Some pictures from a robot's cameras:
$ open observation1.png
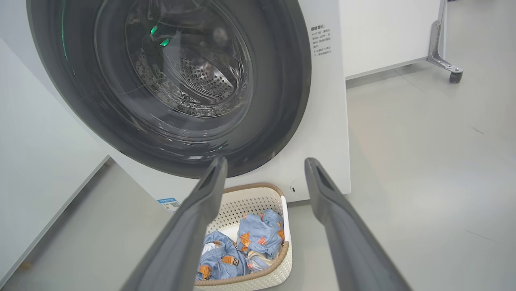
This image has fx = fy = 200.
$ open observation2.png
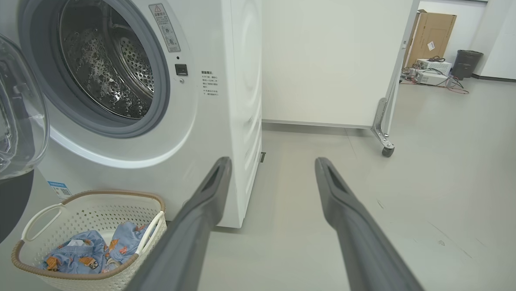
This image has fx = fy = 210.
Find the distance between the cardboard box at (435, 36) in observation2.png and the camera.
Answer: The estimated depth of the cardboard box at (435, 36) in observation2.png from the camera is 2420 mm.
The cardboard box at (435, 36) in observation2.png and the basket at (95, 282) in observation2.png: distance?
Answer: The Euclidean distance from the cardboard box at (435, 36) in observation2.png to the basket at (95, 282) in observation2.png measures 3527 mm.
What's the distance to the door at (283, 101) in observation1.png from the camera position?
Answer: The distance from the camera to the door at (283, 101) in observation1.png is 334 mm.
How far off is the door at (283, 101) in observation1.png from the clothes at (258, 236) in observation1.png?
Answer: The estimated distance from the door at (283, 101) in observation1.png to the clothes at (258, 236) in observation1.png is 310 mm.
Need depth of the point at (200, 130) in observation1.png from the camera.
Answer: The picture puts the point at (200, 130) in observation1.png at a depth of 457 mm.
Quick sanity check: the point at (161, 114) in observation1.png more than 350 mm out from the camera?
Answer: Yes
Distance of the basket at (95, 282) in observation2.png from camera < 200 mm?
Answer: No
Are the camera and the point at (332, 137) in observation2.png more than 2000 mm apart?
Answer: No
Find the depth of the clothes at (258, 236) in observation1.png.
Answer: Relative to the camera, the clothes at (258, 236) in observation1.png sits at a depth of 453 mm.
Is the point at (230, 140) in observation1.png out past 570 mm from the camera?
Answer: No
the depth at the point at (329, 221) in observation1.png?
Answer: The distance between the lens and the point at (329, 221) in observation1.png is 74 mm.
